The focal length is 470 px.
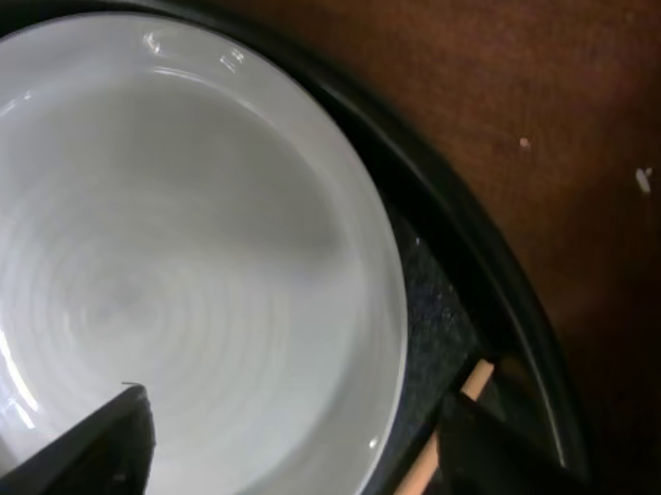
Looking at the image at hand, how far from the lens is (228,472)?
6.11 inches

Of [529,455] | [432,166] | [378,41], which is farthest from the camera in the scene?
[378,41]

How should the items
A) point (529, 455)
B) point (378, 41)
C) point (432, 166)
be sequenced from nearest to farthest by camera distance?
point (529, 455), point (432, 166), point (378, 41)

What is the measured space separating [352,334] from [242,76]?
0.087 metres

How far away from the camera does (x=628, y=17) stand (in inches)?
5.81

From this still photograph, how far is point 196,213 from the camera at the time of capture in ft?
0.505

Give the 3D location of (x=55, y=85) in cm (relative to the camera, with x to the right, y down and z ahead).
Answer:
(-9.5, -5.6, 15.2)

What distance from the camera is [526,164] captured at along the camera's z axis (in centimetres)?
15.1

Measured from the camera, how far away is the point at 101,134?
15.5cm

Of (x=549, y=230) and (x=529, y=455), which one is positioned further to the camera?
(x=549, y=230)

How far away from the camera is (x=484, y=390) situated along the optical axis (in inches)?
5.77

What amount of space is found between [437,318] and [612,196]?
6.4 centimetres

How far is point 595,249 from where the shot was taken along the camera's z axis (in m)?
0.149

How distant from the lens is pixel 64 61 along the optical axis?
14.7cm

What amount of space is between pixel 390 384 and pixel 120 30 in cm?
13.5

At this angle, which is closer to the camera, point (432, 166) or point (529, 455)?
point (529, 455)

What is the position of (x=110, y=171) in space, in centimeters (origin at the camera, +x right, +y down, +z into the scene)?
(-7.7, -2.6, 15.6)

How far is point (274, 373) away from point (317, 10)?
0.121 meters

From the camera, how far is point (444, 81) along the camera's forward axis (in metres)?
0.152

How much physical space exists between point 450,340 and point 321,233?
0.052m

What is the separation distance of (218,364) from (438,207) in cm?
8.7

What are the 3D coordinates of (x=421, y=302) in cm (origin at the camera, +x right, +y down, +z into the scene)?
(2.8, 1.7, 15.0)
